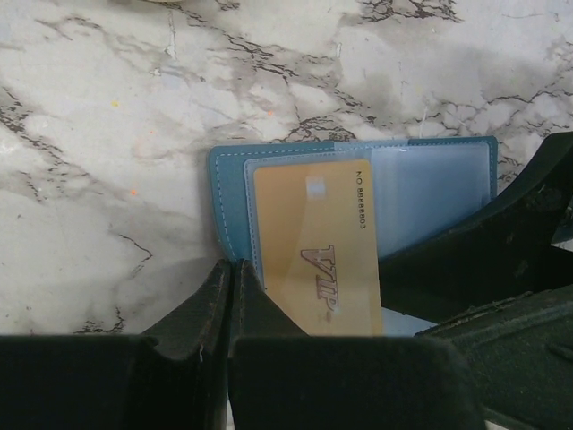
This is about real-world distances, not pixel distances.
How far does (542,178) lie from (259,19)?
0.139 meters

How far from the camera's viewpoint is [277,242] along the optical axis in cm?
15.7

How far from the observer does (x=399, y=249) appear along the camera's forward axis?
0.612 feet

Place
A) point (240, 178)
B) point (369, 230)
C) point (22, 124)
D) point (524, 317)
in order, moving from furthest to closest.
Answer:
point (369, 230) > point (240, 178) > point (22, 124) > point (524, 317)

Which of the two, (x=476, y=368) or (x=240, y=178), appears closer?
(x=476, y=368)

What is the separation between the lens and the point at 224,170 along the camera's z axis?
0.149 meters

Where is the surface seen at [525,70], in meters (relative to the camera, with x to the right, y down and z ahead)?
(0.137, -0.083, 0.234)

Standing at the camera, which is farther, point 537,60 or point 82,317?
point 537,60

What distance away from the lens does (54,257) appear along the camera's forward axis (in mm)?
127

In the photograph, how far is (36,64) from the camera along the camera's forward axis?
0.399 ft

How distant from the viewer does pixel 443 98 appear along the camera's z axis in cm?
20.6

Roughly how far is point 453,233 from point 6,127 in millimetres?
179

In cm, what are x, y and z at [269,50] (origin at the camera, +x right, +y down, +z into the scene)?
(-0.7, -6.8, 16.0)

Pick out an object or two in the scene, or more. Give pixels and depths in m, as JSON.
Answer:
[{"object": "tan credit card", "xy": [322, 251], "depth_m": 0.164}, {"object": "teal card holder", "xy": [291, 161], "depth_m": 0.160}]

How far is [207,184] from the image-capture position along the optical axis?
0.151 meters

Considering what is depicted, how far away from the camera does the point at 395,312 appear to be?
189 mm

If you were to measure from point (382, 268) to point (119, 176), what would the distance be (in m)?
0.118

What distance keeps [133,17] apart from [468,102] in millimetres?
171
